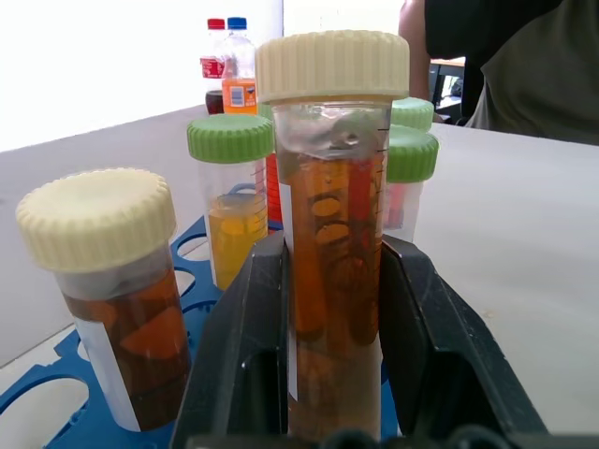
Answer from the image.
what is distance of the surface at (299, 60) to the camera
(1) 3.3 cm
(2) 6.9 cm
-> (2) 6.9 cm
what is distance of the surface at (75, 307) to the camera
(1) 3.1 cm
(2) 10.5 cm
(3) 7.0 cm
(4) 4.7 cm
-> (2) 10.5 cm
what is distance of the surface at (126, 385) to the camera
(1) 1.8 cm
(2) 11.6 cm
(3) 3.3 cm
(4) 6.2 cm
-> (2) 11.6 cm
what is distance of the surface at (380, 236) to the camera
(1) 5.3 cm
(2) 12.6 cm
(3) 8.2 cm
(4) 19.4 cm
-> (3) 8.2 cm
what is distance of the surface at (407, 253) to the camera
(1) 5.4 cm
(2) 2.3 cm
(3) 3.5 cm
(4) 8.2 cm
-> (4) 8.2 cm
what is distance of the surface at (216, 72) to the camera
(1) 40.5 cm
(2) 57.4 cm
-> (2) 57.4 cm
